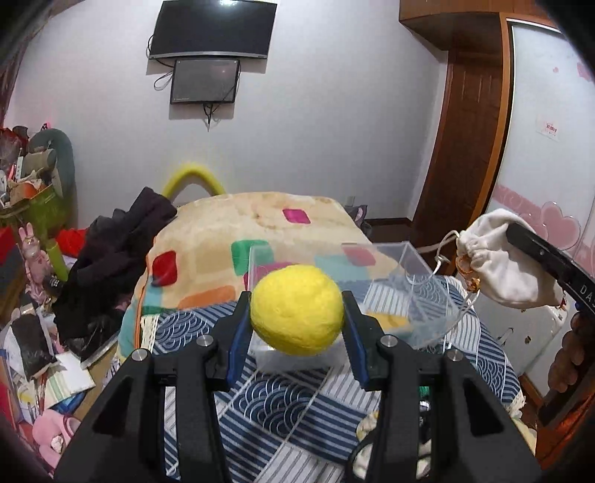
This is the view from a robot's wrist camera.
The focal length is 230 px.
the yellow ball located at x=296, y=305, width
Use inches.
Close to 1.7 inches.
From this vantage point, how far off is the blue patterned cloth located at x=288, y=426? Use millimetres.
Depth: 184 millimetres.
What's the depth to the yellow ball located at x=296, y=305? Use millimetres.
Roughly 95 millimetres.
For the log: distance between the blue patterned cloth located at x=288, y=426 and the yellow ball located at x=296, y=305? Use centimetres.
19.3 centimetres or so.
